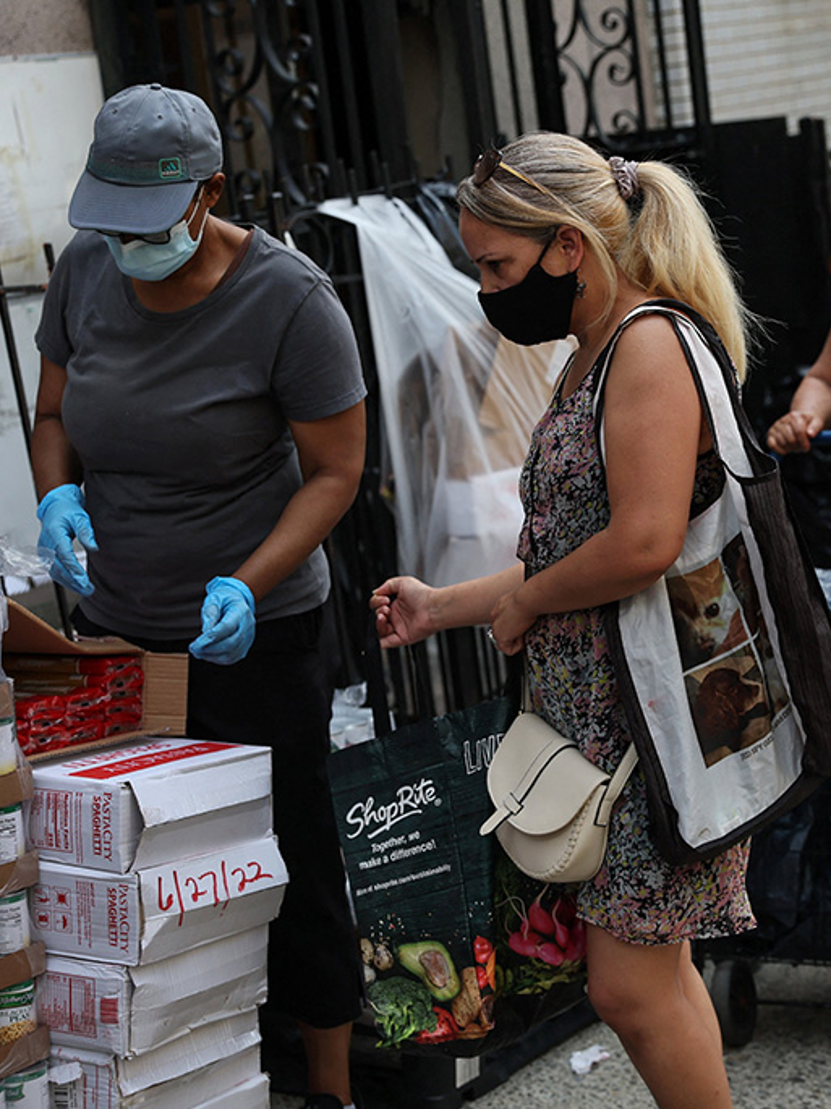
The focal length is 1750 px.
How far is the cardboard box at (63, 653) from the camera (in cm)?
319.7
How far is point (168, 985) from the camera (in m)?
2.980
